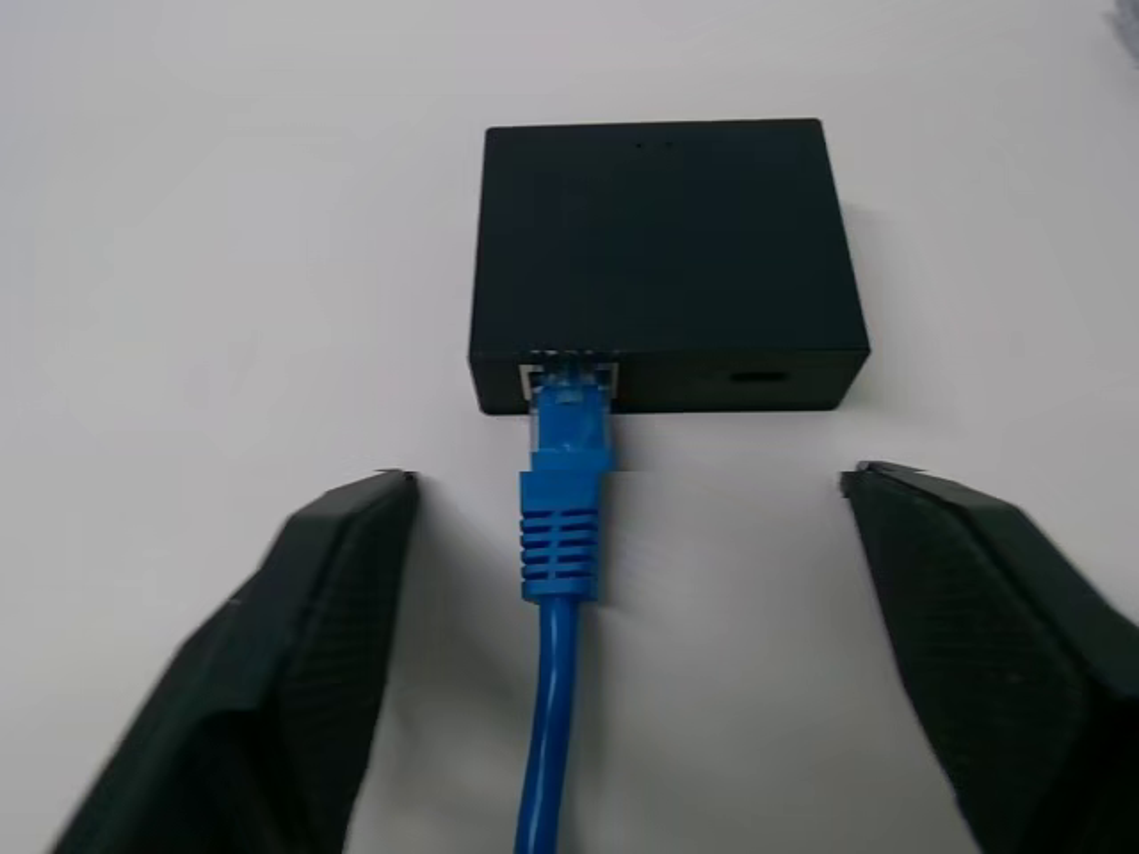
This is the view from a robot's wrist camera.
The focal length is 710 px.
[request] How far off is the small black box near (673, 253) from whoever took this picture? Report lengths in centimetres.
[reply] 10.1 centimetres
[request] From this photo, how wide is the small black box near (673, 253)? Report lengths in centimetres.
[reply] 5.2 centimetres
